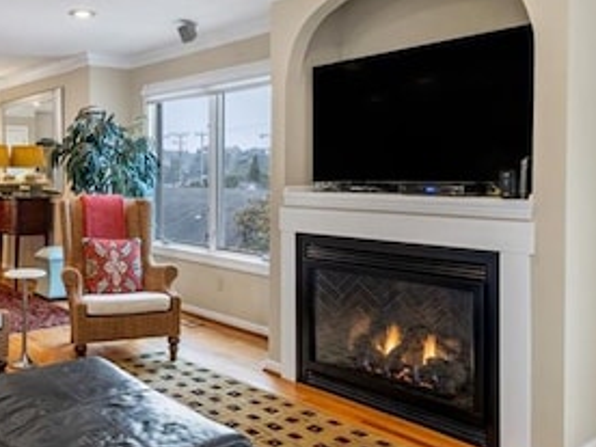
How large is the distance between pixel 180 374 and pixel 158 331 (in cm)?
33

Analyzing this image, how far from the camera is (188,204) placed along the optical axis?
5.53 meters

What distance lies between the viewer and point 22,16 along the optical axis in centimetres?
402

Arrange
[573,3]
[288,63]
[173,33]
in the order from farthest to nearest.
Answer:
[173,33] → [288,63] → [573,3]

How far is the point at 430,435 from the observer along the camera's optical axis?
10.8 feet

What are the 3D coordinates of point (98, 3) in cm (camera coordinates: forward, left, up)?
(383, 135, 150)

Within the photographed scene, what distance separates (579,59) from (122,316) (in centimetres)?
281

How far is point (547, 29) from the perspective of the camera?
2866 millimetres

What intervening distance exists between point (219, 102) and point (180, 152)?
689 millimetres

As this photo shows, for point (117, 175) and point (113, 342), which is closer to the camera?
point (113, 342)

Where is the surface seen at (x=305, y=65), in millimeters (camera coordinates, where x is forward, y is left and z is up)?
(3819, -20, 983)

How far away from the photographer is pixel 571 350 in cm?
303

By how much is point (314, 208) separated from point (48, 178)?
367cm

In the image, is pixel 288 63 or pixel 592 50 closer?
pixel 592 50

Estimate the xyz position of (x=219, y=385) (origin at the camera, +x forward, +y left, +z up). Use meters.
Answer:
(3.68, 0.50, -0.95)

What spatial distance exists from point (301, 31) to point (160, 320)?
2.04 m

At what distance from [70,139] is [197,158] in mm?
1173

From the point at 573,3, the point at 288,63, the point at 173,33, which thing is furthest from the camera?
the point at 173,33

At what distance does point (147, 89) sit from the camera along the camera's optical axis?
18.5 ft

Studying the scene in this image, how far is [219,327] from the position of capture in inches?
198

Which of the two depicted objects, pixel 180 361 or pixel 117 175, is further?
pixel 117 175

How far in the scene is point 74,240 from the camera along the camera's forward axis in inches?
164

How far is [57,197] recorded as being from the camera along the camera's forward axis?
5876 millimetres
